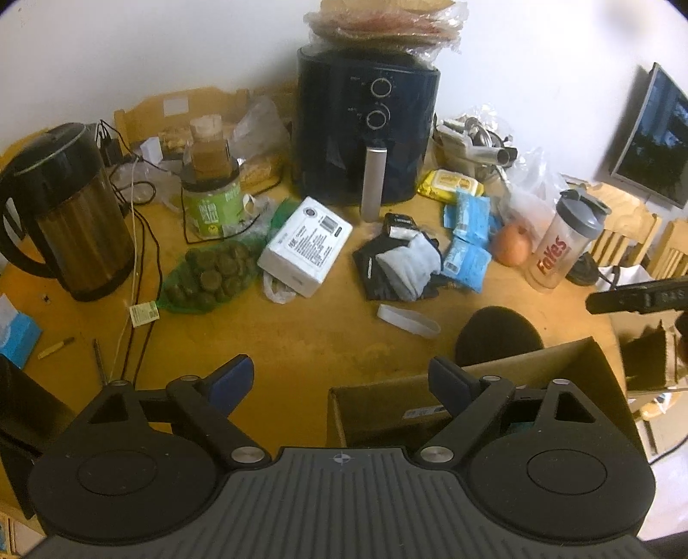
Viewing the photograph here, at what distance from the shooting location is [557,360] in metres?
0.23

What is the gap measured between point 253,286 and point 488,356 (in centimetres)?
32.4

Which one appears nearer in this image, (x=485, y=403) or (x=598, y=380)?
(x=485, y=403)

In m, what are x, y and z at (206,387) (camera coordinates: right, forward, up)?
(-0.046, 0.097, -0.035)

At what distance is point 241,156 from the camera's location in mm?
613

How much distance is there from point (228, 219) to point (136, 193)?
0.27m

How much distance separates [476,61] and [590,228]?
609mm

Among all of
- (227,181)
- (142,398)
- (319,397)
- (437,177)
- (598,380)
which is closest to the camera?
(142,398)

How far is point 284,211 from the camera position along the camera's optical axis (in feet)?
1.66

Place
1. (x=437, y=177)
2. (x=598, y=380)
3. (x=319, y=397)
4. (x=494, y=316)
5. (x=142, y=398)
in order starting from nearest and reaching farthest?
(x=142, y=398) → (x=598, y=380) → (x=319, y=397) → (x=494, y=316) → (x=437, y=177)

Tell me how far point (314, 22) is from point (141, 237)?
0.46 meters

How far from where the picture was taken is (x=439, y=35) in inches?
12.70

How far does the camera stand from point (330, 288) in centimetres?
44.8

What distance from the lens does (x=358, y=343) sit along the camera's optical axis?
395 mm

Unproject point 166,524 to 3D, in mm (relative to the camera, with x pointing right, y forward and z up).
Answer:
(-29, 35, -39)

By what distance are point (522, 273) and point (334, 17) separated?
0.51 meters

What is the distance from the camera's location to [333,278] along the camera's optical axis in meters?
0.46

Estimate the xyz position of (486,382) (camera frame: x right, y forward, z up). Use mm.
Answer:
(48, 95, -32)

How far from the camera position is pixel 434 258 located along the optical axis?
43.5cm

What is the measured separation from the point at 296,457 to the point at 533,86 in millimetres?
1082

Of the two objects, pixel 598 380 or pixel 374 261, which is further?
pixel 374 261

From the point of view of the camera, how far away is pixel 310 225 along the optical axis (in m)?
0.43

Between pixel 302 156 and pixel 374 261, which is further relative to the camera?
pixel 302 156
